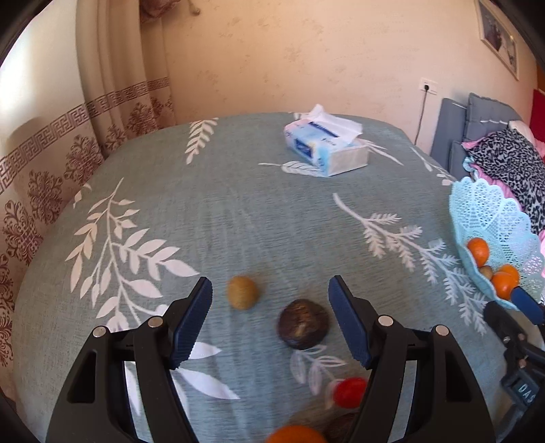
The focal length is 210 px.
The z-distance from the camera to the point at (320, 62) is 79.8 cm.
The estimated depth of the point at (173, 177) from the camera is 30.9 cm.
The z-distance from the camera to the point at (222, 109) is 92.8 cm.
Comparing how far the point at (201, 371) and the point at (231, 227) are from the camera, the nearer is the point at (201, 371).
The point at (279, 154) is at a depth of 34.6 cm.
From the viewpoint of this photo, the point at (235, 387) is 12.0 cm away.
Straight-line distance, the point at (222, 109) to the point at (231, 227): 93.2 cm.
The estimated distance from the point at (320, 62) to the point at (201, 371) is 118.7 cm.
